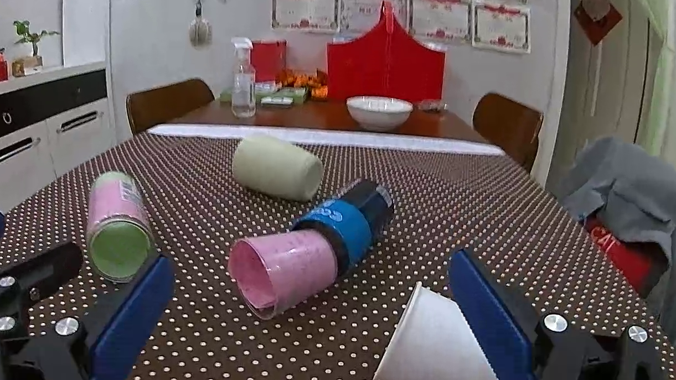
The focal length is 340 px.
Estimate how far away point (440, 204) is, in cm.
45.1
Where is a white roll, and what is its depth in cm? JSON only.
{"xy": [271, 166], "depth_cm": 43.4}
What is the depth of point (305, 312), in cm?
26.4
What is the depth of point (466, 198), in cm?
46.8
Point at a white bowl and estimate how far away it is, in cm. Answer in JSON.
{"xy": [376, 114], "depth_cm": 79.2}
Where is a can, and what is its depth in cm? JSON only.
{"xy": [117, 234], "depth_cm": 26.9}
